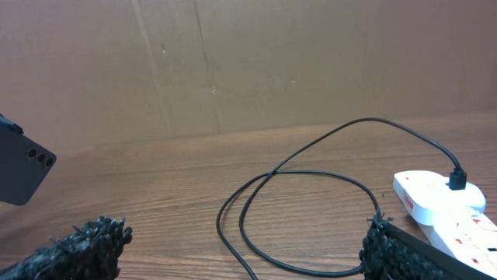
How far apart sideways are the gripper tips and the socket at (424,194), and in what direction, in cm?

right 19.9 cm

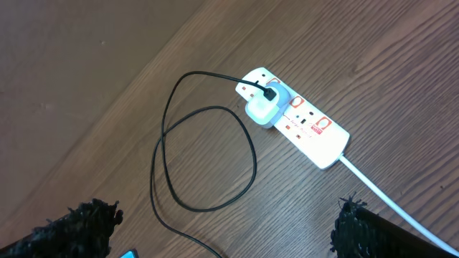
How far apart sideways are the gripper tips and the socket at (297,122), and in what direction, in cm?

right 10.8 cm

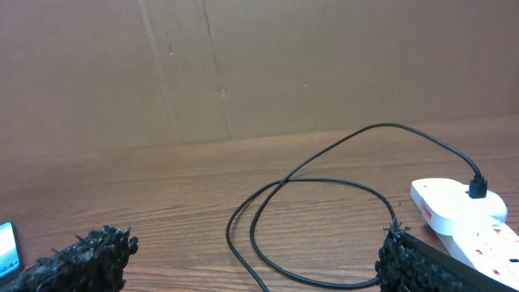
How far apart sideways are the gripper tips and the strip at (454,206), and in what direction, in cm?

right 20.5 cm

